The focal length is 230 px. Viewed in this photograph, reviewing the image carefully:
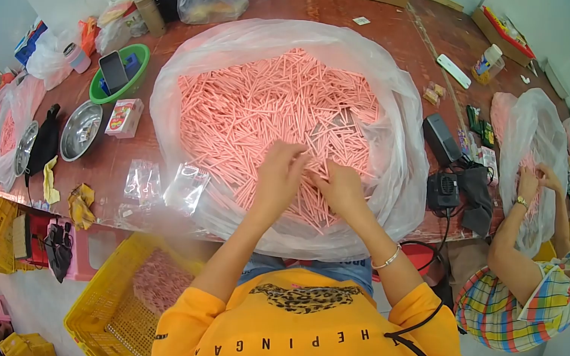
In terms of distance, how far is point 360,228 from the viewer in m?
0.35

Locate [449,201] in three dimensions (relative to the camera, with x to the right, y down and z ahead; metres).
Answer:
(0.380, 0.052, 0.431)

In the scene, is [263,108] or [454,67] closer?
[263,108]

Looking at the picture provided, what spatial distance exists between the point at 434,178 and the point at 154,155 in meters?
0.67

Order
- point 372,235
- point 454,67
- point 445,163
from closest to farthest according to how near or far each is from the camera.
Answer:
point 372,235, point 445,163, point 454,67

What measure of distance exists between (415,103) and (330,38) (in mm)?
241

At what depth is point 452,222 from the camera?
463 millimetres

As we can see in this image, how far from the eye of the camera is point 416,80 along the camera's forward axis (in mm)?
579

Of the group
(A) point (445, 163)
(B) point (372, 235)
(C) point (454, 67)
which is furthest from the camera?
(C) point (454, 67)

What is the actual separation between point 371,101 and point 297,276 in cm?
44.2

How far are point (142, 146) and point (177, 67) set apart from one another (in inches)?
9.89

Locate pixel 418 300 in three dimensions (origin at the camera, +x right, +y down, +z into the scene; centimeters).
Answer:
(22.4, 20.1, 29.6)

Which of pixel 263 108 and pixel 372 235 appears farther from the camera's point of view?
pixel 263 108

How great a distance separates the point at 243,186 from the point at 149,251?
705mm

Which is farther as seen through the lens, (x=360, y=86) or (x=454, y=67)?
(x=454, y=67)

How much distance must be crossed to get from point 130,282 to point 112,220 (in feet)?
1.79

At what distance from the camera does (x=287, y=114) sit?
0.51 m

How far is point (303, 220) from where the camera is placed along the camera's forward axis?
452 mm

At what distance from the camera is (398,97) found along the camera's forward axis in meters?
0.47

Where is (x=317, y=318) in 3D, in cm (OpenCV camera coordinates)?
(4.0, 17.1, 24.3)

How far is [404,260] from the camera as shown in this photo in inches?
13.22

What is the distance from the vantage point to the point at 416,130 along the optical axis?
425 millimetres

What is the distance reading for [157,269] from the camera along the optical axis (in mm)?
836
